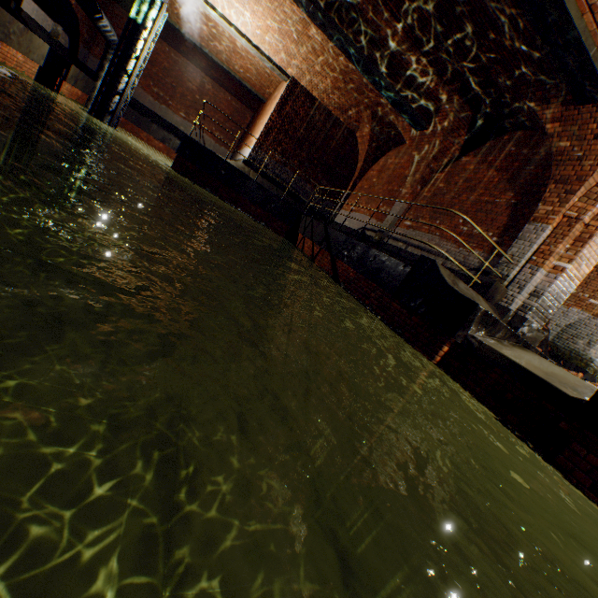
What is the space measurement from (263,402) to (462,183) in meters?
8.51

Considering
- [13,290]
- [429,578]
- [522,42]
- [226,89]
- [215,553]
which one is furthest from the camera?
[226,89]

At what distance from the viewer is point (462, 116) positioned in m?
8.55

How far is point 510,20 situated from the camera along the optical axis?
5.40 metres

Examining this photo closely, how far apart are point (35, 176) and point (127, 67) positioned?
587 cm

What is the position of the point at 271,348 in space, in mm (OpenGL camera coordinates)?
(-883, -1571, -9578)

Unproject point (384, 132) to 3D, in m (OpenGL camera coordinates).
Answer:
(3.56, 6.95, -12.46)

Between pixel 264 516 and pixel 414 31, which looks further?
pixel 414 31

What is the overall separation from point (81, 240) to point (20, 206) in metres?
2.08

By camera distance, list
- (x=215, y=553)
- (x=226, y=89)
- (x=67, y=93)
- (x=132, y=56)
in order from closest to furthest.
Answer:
(x=215, y=553), (x=132, y=56), (x=67, y=93), (x=226, y=89)

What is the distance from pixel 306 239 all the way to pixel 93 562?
376 inches

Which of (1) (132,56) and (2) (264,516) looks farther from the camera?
(1) (132,56)

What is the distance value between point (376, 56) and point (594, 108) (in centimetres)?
534

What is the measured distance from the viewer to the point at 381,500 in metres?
4.66

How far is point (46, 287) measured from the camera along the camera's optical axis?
7.77 m

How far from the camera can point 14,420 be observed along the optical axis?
4.45 m

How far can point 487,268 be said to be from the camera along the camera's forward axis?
714 cm

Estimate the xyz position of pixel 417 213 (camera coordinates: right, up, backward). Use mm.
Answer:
(3981, 2879, -10070)

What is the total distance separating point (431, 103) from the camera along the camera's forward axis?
8836 mm

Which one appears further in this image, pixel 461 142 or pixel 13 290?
pixel 461 142

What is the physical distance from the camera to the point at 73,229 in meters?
11.1

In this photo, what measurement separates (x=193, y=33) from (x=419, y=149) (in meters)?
12.7

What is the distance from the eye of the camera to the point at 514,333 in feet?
16.1
